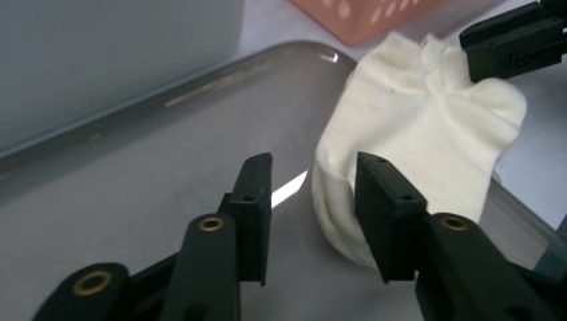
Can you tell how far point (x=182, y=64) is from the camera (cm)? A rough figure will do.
15 cm.

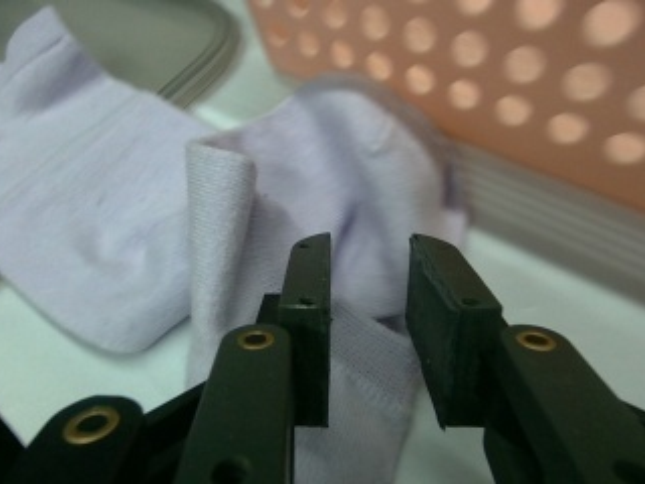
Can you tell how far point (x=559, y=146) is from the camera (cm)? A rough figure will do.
12 cm.

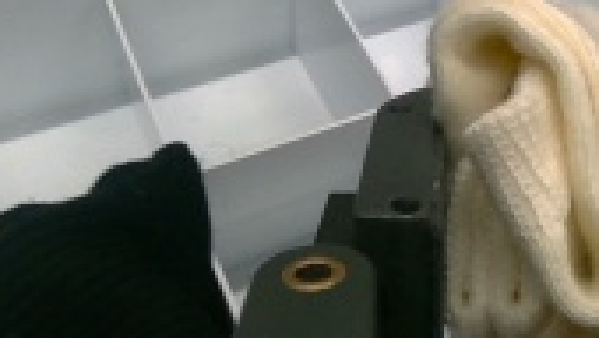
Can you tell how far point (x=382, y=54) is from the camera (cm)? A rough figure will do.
29 cm.

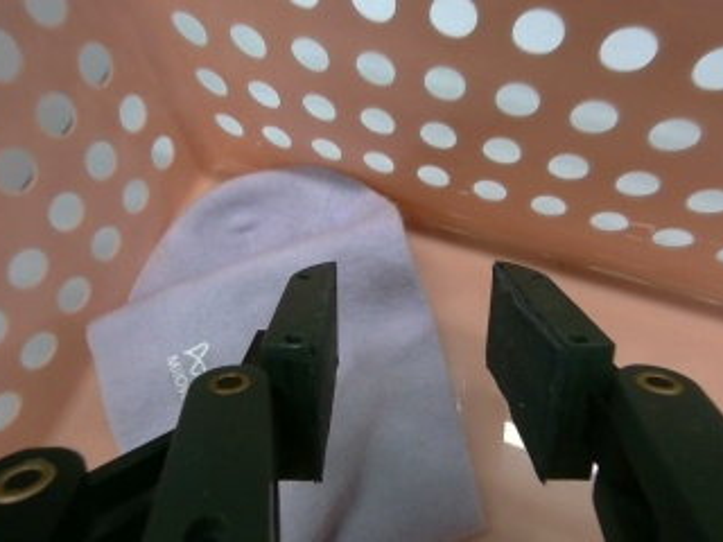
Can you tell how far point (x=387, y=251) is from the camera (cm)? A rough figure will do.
12 cm.

